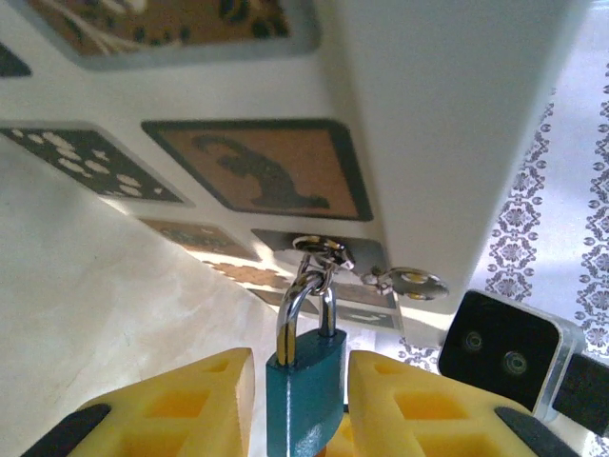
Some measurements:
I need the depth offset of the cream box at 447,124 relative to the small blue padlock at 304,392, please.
Approximately -4.5 cm.
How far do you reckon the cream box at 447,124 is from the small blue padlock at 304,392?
Approximately 6.6 cm.
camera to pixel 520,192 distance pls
Approximately 62.3 cm.
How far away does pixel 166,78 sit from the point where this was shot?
Approximately 4.0 cm.
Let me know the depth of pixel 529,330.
Approximately 14.1 cm.
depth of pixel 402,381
Approximately 7.3 cm.
